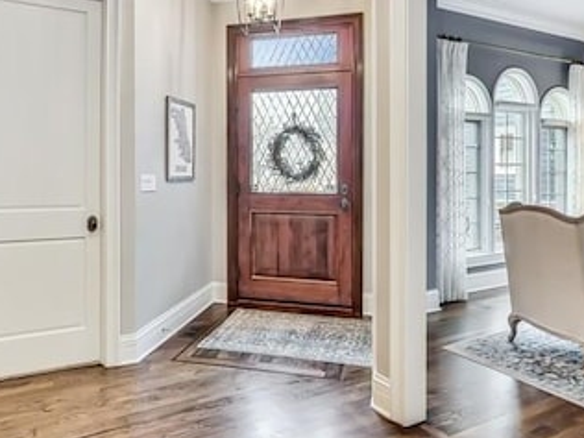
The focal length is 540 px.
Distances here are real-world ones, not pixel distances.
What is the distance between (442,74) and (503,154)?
147 centimetres

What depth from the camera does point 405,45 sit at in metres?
2.48

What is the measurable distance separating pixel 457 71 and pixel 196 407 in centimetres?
387

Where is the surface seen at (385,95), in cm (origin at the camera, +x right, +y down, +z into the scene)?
(45, -61, 264)

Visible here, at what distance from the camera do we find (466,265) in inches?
214

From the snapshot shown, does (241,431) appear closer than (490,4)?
Yes

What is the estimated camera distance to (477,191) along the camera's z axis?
583 cm

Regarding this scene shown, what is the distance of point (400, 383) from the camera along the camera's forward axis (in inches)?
105

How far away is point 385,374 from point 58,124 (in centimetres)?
229

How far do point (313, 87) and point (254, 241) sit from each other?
143 centimetres

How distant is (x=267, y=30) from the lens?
4605mm

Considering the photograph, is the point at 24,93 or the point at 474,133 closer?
the point at 24,93

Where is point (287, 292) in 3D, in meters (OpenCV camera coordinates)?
(-0.05, 0.62, 4.76)

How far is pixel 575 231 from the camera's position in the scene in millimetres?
3342

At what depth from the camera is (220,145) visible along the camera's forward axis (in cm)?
479

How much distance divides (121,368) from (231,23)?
301 cm

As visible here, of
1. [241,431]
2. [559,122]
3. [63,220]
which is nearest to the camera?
[241,431]

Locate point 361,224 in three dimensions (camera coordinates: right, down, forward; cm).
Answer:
(56, 3, 458)

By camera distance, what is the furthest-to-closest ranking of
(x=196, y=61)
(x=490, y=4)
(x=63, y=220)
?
(x=490, y=4) → (x=196, y=61) → (x=63, y=220)

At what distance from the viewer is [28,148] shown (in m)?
3.02

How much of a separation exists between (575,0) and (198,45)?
3.72m

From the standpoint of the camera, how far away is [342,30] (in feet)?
14.6

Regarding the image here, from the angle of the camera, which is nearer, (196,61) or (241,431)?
(241,431)
